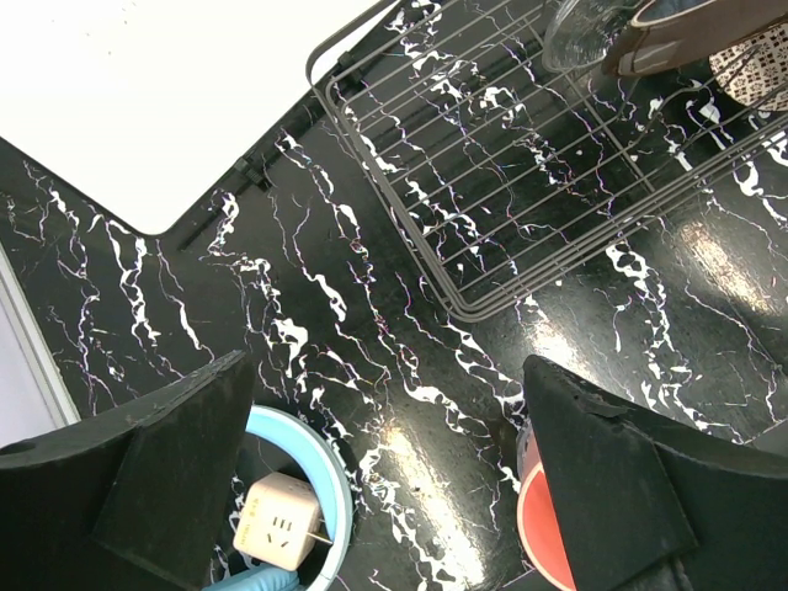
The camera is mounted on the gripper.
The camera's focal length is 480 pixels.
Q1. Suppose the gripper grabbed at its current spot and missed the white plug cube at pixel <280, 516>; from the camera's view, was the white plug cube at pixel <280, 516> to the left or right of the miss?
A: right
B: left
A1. B

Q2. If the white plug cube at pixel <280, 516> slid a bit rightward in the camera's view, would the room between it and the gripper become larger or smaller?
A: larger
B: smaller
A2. B

